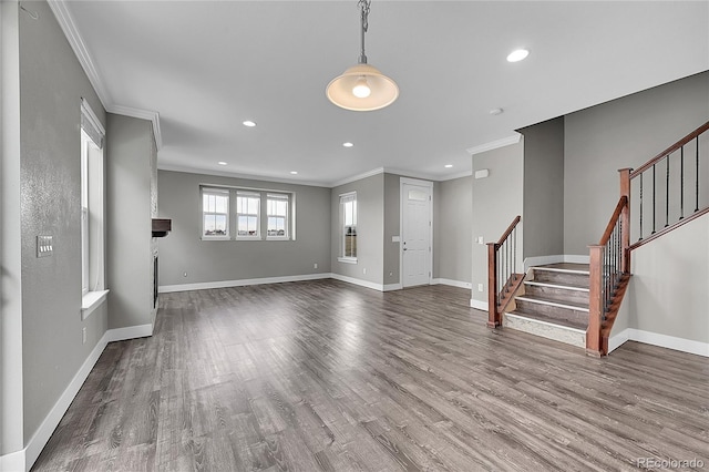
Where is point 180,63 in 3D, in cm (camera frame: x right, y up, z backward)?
(-153, 151, -261)

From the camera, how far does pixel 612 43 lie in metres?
2.34

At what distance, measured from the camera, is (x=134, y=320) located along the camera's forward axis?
11.9 ft

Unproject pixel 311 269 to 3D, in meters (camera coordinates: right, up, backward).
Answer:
(-1.21, -0.96, -8.45)

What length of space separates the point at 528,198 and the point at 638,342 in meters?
2.24

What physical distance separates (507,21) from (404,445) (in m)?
2.87

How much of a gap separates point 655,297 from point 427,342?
2.66 m

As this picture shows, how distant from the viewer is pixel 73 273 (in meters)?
2.37

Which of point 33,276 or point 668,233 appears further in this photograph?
point 668,233

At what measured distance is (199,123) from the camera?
4043 mm

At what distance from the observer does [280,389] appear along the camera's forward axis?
2.45 metres

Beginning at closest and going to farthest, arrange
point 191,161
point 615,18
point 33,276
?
point 33,276
point 615,18
point 191,161

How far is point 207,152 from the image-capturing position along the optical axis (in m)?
5.45

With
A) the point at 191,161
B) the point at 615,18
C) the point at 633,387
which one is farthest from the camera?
the point at 191,161

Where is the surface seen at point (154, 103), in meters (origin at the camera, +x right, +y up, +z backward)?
(-2.31, 1.53, -3.43)

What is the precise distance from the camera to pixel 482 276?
5109 mm

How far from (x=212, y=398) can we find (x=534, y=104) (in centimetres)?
435

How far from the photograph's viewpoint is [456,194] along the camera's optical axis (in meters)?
7.32

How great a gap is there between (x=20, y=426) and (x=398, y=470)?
202 centimetres

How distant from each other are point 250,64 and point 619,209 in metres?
4.35

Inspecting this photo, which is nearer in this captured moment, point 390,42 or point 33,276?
point 33,276

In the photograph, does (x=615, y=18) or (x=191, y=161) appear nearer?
(x=615, y=18)

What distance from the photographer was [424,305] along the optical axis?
17.7 ft
